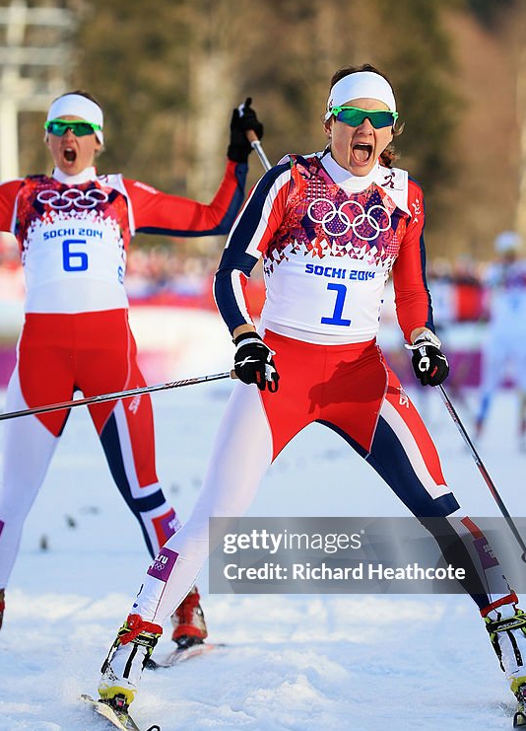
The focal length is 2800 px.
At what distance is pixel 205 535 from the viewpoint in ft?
30.1

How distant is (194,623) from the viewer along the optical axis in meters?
11.2

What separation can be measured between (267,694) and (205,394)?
29.4m

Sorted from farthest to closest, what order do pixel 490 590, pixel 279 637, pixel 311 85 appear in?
pixel 311 85 > pixel 279 637 > pixel 490 590

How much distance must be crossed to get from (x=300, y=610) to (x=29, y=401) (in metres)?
2.25

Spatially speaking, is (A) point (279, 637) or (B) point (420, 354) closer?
(B) point (420, 354)

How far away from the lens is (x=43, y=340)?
11.1 meters

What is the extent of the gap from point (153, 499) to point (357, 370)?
1.83 metres

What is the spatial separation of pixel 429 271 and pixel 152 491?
112ft

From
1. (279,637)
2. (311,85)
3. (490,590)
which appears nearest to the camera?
(490,590)

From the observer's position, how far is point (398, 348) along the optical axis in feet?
119

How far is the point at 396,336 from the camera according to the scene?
39075 millimetres

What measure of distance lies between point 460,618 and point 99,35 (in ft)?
215

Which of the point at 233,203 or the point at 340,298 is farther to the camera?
the point at 233,203

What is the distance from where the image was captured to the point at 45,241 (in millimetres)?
11266

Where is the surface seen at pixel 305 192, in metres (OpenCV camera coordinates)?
(0.14, -0.57, 9.35)

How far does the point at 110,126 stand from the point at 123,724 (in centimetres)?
6975

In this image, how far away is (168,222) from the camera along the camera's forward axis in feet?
38.2

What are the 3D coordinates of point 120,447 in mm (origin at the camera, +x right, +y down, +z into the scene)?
(-560, 322, 11027)

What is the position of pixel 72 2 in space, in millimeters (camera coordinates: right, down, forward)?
(-5203, -9895, 76556)

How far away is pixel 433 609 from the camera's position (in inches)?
503

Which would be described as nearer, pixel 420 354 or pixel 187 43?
pixel 420 354

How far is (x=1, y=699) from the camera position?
9777 mm
